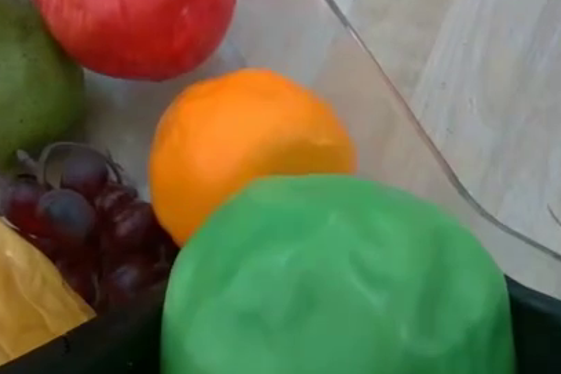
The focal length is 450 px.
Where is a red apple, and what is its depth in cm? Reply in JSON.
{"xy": [137, 13], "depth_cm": 14.1}
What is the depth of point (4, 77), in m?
0.154
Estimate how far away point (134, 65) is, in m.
0.157
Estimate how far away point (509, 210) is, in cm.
20.6
